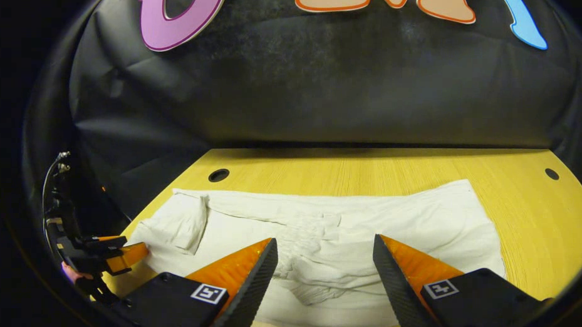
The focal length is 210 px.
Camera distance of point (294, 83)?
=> About 12.0 in from the camera.
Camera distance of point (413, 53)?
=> About 8.8 in from the camera.
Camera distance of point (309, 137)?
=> About 15.1 in from the camera.
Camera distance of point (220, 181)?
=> About 14.8 in from the camera.
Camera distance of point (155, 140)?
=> About 17.9 in from the camera.
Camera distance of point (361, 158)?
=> About 14.8 in from the camera.
